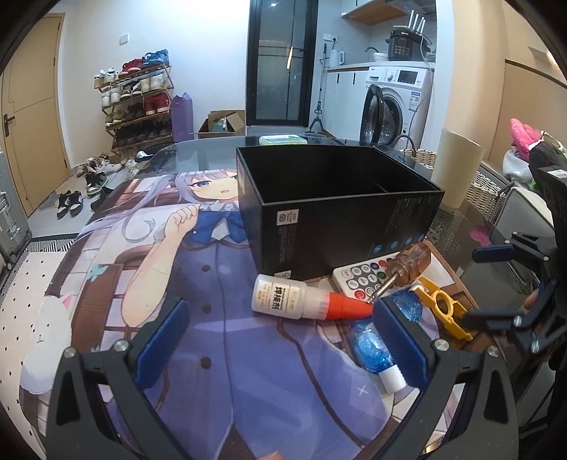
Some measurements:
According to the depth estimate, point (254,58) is 1878 mm from the camera.
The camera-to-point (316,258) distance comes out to 158 mm.
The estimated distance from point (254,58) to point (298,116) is 930 mm.
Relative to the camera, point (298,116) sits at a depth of 2437 mm.
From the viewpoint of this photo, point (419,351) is 59 mm away.
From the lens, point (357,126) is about 1659 mm away.
